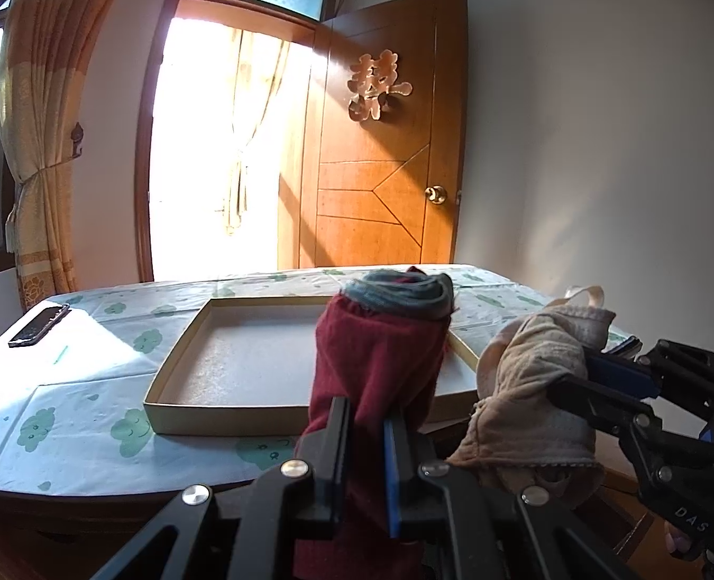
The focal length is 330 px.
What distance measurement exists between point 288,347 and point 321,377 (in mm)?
254

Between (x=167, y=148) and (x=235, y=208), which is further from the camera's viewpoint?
(x=235, y=208)

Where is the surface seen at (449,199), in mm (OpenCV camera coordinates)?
(310, -314, 1044)

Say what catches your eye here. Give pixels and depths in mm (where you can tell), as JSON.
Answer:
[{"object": "shallow cardboard tray", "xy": [174, 417], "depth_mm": 200}, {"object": "table", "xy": [58, 439]}, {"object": "phone", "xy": [39, 325]}]

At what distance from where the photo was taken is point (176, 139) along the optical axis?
223.8cm

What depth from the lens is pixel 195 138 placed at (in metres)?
2.36

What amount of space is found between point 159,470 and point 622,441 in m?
0.27

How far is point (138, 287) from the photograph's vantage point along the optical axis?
0.56 m

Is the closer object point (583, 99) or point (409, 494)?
point (409, 494)

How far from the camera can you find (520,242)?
99.9 cm

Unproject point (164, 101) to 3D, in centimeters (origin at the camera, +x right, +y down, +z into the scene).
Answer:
(-160.3, -162.5, 201.3)

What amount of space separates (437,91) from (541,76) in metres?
0.38

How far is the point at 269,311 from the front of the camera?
0.44 m

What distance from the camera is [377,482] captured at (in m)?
0.10

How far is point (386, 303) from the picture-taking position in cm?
12.2

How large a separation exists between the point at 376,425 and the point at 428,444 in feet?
0.07

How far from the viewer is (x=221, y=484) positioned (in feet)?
0.55

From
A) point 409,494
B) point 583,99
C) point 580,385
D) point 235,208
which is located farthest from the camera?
point 235,208
